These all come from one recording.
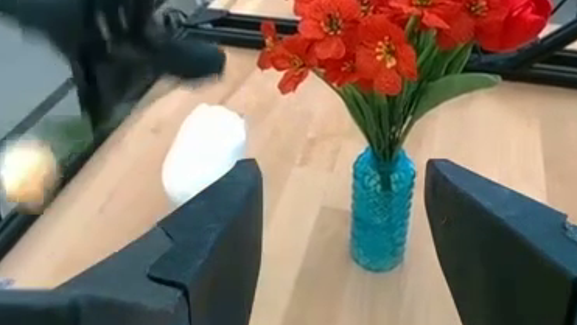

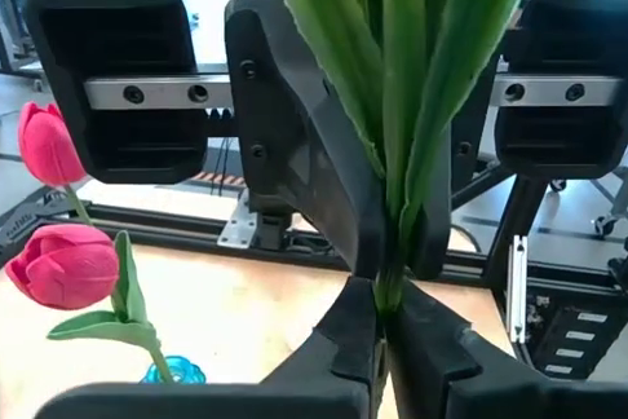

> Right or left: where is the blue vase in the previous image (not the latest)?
right
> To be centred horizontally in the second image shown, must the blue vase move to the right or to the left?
right
